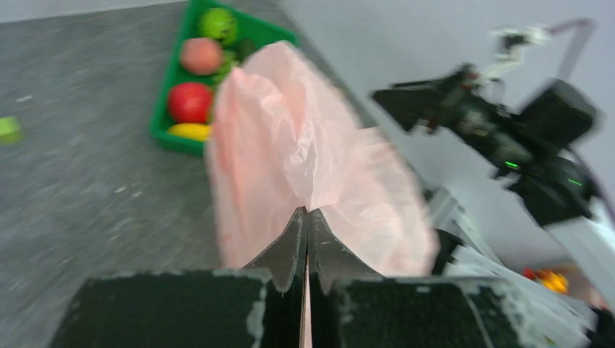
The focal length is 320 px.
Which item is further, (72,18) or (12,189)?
(72,18)

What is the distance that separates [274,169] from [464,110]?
0.31 metres

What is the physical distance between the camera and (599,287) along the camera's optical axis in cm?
38.6

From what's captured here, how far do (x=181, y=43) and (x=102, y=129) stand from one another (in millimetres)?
210

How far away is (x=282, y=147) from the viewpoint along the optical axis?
16.7 centimetres

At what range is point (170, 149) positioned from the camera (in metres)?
0.54

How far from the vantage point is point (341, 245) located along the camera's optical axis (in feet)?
0.32

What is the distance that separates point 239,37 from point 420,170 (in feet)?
1.91

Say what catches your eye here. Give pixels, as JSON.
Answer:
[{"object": "film", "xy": [290, 145]}]

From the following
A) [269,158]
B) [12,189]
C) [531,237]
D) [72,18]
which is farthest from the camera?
[531,237]

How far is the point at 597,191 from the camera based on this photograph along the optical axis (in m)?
0.38

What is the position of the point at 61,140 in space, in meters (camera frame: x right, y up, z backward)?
(-0.385, 0.054, -0.476)

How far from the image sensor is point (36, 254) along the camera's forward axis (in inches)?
16.01

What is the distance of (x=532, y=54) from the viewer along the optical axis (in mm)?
582

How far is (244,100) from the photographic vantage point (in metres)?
0.18

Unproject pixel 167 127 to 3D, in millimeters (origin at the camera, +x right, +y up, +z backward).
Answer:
(-249, 83, -537)

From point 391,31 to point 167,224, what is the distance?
0.65 metres

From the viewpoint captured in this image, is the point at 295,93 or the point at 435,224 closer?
the point at 295,93
